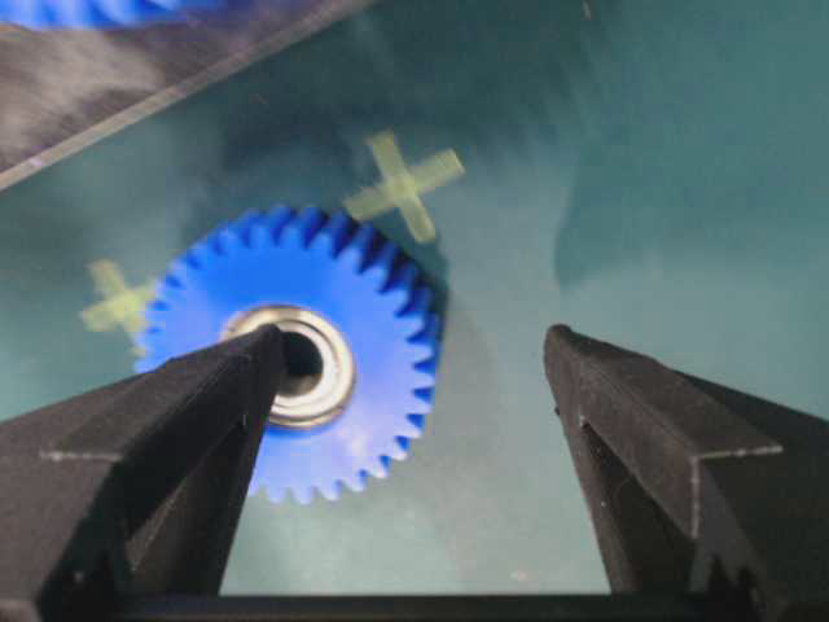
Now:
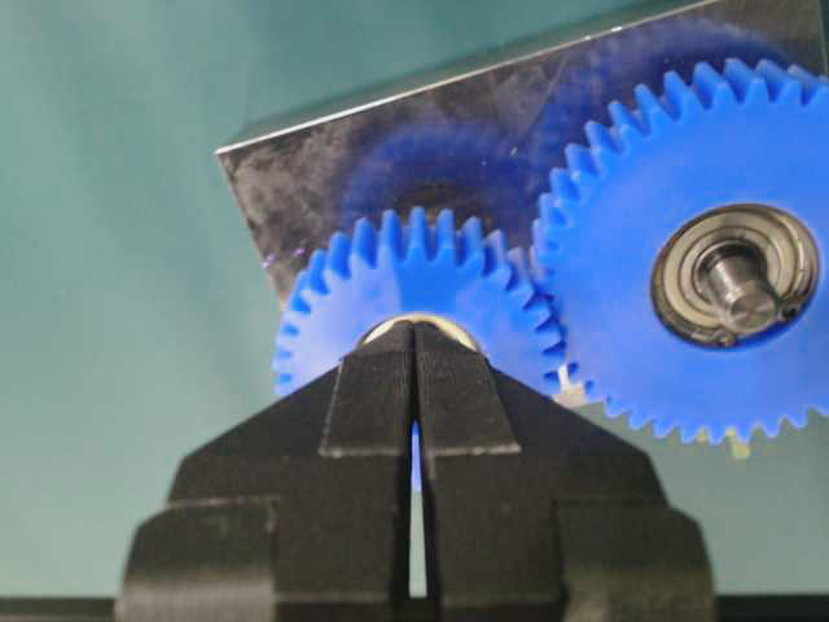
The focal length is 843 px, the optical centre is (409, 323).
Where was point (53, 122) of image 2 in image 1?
out of view
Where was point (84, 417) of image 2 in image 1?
out of view
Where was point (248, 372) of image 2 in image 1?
out of view
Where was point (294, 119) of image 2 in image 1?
out of view
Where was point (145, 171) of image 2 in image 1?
out of view
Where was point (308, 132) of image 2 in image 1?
out of view
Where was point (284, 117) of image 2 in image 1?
out of view
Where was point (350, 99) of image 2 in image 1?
out of view
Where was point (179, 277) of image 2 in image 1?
out of view
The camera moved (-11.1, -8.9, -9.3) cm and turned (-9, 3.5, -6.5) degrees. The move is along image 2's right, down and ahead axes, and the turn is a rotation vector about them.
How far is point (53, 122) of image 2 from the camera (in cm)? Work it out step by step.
Same point in image 1: out of view, so can't triangulate
Depth by eye ≈ 24.9 cm
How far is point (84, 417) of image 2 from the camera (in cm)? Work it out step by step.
Same point in image 1: out of view, so can't triangulate
Depth by eye ≈ 30.1 cm
